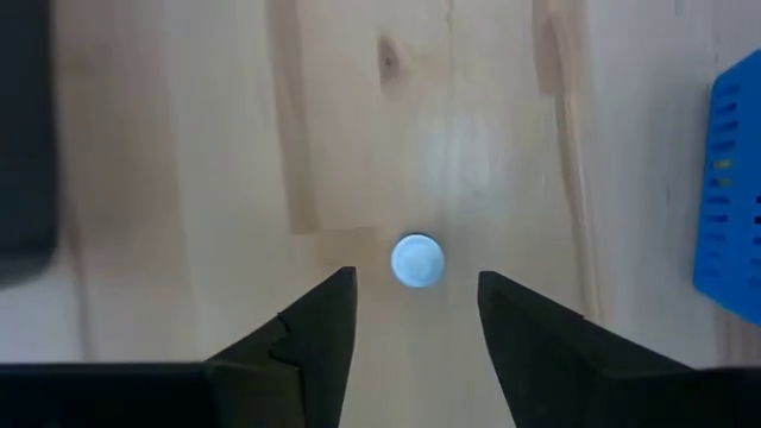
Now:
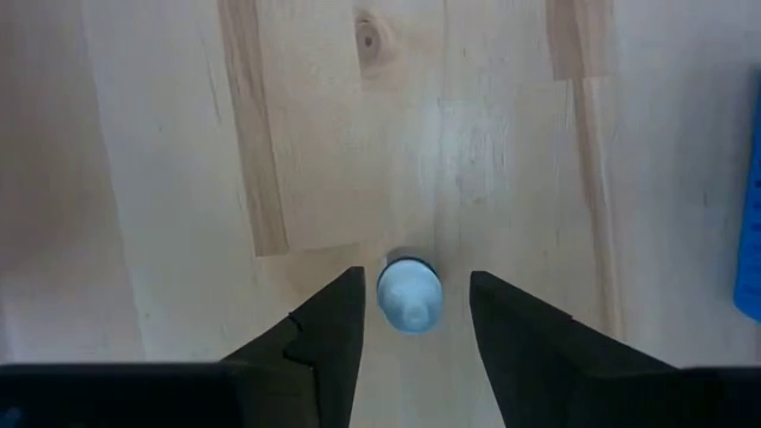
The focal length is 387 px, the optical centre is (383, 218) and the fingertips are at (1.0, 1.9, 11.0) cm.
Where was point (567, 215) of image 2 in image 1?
[551, 207]
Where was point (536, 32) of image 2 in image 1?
[526, 57]
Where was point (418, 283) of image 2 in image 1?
[425, 249]
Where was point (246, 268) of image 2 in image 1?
[283, 244]
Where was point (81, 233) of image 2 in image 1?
[151, 218]
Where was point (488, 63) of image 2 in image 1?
[486, 80]
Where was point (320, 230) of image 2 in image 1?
[345, 214]
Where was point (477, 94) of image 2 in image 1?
[476, 105]
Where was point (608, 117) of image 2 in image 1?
[585, 126]
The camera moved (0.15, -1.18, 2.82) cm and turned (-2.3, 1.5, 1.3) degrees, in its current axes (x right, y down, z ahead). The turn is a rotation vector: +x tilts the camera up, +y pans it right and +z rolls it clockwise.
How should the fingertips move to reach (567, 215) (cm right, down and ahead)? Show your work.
In image 1: (551, 207)
Lens distortion: small
Corrected for the turn = (551, 207) rotated by (2.3, -1.5, -1.3) degrees = (539, 188)
Disparity in x = 539 - 567 = -28 px
Pixels from centre = 539 - 383 = 156 px
Depth = (focal length · move right - pixels from centre · move ahead) / disparity = (387 · 0.15 - 156 · 2.82) / (-28) = (58.05 - 439.92) / (-28) = -381.87 / (-28) = 13.6 cm
Right of the camera = (x - centre x) · depth / focal length = (567 - 383) · 13.6 / 387 = 6.5 cm
Down from the camera = (y - centre y) · depth / focal length = (215 - 218) · 13.6 / 387 = -0.1 cm
From the fingertips = (right, down, depth) - fingertips = (6.5, -0.1, 13.6) - (1.0, 1.9, 11.0) = (5.5, -2.0, 2.6) cm
Between the fingers? no
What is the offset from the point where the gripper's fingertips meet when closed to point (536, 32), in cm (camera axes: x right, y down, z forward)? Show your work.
In image 1: (526, 57)
Lens distortion: small
Corrected for the turn = (526, 57) rotated by (2.3, -1.5, -1.3) degrees = (513, 37)
Disparity in x = 513 - 536 = -23 px
Pixels from centre = 513 - 383 = 130 px
Depth = (focal length · move right - pixels from centre · move ahead) / disparity = (387 · 0.15 - 130 · 2.82) / (-23) = (58.05 - 366.6) / (-23) = -308.55 / (-23) = 13.4 cm
Right of the camera = (x - centre x) · depth / focal length = (536 - 383) · 13.4 / 387 = 5.3 cm
Down from the camera = (y - centre y) · depth / focal length = (32 - 218) · 13.4 / 387 = -6.4 cm
From the fingertips = (right, down, depth) - fingertips = (5.3, -6.4, 13.4) - (1.0, 1.9, 11.0) = (4.3, -8.3, 2.4) cm
Between the fingers? no
